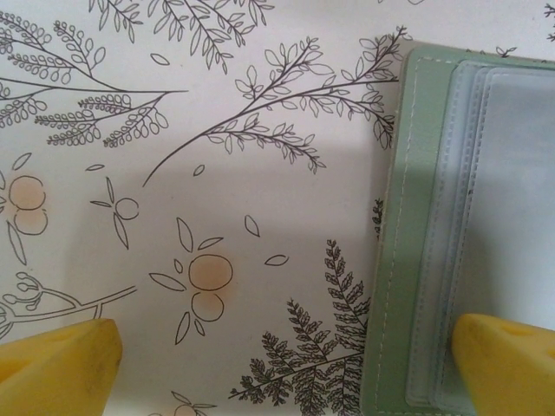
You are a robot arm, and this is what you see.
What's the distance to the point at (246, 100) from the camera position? It's about 0.097 m away.
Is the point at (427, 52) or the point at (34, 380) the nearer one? Should be the point at (34, 380).
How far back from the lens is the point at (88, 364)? 0.080 m or so.
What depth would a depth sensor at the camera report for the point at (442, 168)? Close to 0.091 m.
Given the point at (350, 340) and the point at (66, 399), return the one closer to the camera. The point at (66, 399) is closer to the camera.
